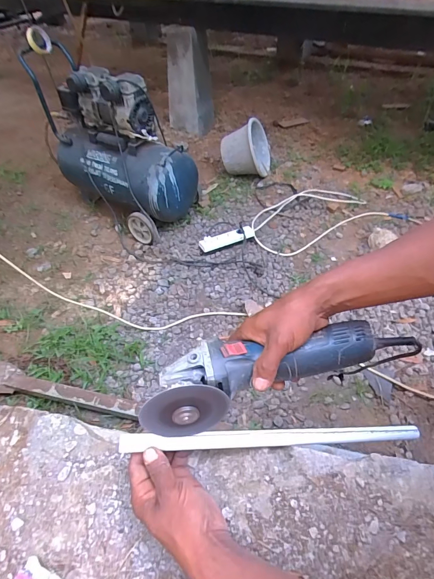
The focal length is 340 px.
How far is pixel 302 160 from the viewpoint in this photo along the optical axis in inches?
74.83

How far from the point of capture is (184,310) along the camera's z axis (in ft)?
3.965

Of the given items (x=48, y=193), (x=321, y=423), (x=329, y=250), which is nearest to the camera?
(x=321, y=423)

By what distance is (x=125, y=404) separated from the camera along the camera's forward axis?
92.4 centimetres

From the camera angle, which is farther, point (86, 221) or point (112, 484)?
point (86, 221)

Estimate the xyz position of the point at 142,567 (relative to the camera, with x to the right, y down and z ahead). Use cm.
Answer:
(-8.2, 30.7, 37.6)

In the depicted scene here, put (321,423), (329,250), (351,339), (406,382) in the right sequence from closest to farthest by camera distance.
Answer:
(351,339) → (321,423) → (406,382) → (329,250)

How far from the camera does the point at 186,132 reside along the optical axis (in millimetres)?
2072

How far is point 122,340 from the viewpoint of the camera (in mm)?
1113

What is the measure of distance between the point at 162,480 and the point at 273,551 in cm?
15.0

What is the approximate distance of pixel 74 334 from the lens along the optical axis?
3.701 feet

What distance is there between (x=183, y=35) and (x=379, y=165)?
122.6 centimetres

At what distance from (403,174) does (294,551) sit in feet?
6.094

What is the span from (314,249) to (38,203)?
1320 mm

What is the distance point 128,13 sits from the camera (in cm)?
173.4

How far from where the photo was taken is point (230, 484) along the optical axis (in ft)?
1.392

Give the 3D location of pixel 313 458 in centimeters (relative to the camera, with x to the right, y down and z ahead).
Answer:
(12.3, 21.6, 43.8)

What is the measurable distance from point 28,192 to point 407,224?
70.65 inches

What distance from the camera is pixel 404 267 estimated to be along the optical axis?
14.68 inches

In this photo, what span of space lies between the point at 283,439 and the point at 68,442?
0.947 ft

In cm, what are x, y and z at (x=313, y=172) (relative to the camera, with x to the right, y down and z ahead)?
(52.2, -62.8, 184.2)

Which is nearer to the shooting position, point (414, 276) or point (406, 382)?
point (414, 276)

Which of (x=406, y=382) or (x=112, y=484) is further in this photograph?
(x=406, y=382)
